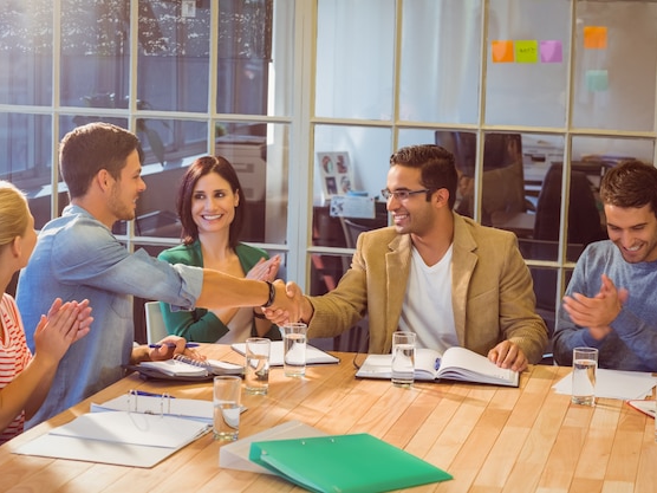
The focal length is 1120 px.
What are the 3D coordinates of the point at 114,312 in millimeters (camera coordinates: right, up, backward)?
(-591, -182, -3104)

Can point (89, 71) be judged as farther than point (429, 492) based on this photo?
Yes

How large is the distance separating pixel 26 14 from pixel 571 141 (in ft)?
7.33

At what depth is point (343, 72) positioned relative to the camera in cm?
438

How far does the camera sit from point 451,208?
12.7 feet

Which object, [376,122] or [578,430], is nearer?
[578,430]

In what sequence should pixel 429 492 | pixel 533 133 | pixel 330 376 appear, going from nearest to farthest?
pixel 429 492 → pixel 330 376 → pixel 533 133

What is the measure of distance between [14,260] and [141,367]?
1.53 ft

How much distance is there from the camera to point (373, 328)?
3.70 m

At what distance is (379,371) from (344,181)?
1407mm

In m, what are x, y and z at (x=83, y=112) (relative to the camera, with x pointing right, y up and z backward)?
(-0.98, 0.54, -4.53)

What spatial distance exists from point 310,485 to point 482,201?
93.6 inches

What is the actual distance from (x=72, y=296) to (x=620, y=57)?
2258 mm

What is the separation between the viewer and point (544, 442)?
2.51 metres

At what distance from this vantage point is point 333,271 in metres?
4.45

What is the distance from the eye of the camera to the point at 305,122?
438cm

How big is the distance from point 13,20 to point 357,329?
1879mm

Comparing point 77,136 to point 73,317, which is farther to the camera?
point 77,136

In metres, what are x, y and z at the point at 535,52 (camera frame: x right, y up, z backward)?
(0.78, 0.73, -4.22)

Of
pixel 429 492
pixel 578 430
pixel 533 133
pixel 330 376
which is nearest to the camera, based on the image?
pixel 429 492

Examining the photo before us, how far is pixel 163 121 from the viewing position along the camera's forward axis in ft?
14.7

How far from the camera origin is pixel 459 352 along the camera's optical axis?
3245mm

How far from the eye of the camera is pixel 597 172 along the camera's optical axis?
4.23m
